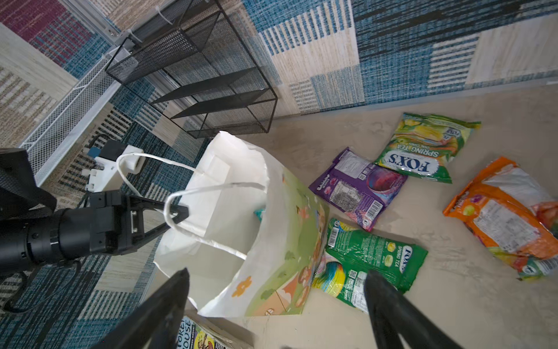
If you cropped inward from the right edge of this photo, which would be cut off first, the orange snack packet at 502,200 or the purple packet at 359,185? the orange snack packet
In image terms, which way, right or left, should the gripper shift to go from the purple packet at 359,185 over to the orange snack packet at 502,200? right
In image coordinates where y increases downward, which object has the smaller y value: the green packet at 359,251 or the purple packet at 359,185? the purple packet
